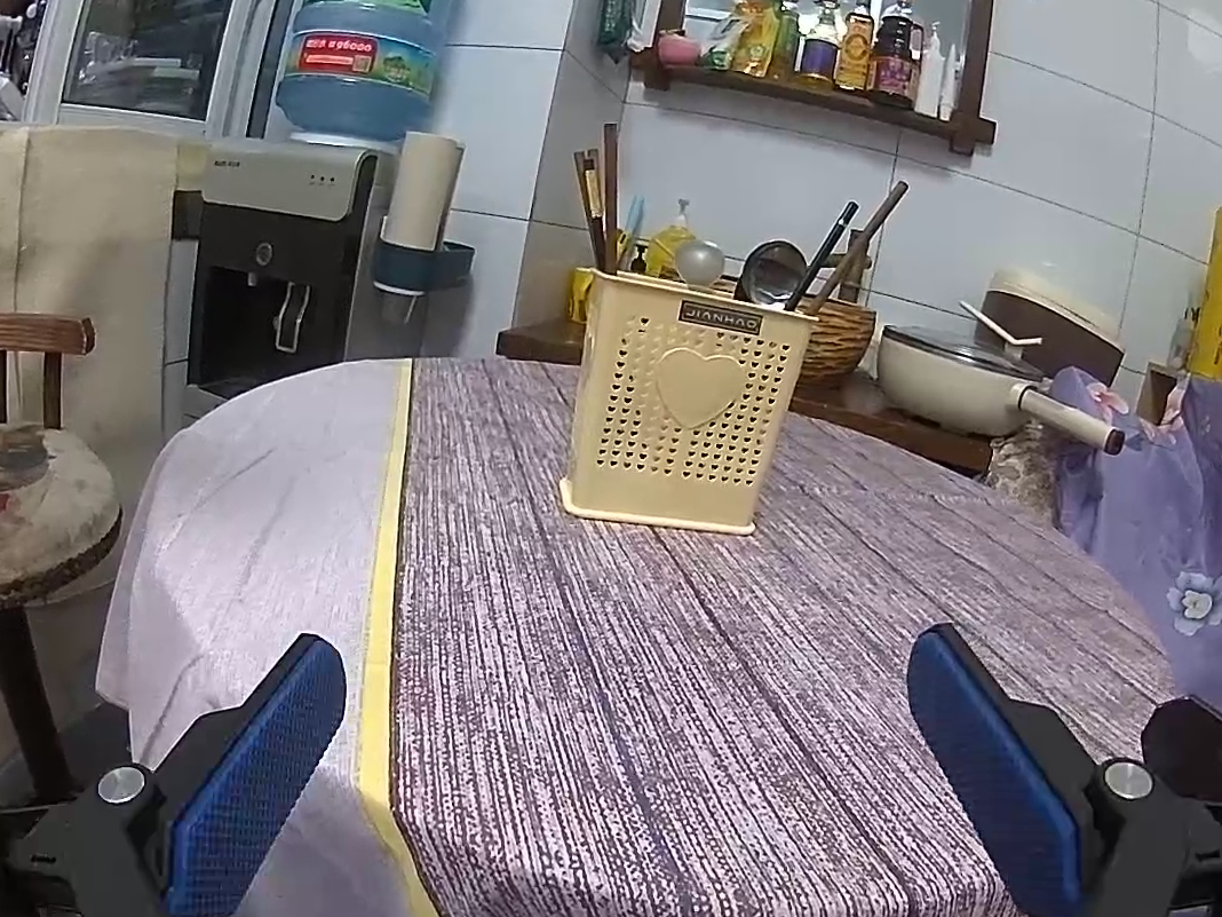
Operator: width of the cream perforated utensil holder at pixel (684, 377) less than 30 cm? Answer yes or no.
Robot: yes
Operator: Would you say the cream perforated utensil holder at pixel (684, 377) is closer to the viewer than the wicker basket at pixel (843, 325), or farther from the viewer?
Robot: closer
